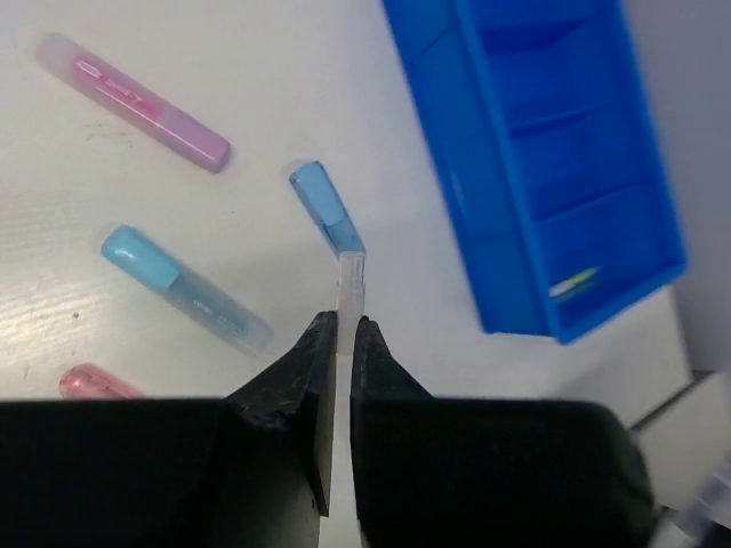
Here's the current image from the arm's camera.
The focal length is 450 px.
In real life, the light blue marker at pixel (183,288) is about 12 centimeters long.
Depth comparison of the tray at pixel (548,171) and the lilac marker at pixel (137,101): the farther is the tray.
